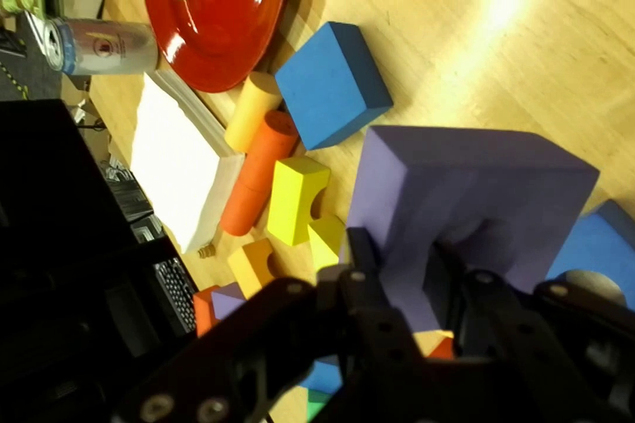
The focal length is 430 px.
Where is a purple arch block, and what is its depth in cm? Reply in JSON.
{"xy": [489, 155], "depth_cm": 15.0}
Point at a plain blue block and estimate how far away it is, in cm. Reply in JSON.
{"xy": [324, 88], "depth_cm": 34.8}
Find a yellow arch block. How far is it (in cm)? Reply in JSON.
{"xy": [292, 202], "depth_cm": 40.1}
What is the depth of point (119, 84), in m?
0.669
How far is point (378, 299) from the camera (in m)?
0.115
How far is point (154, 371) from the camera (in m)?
0.922
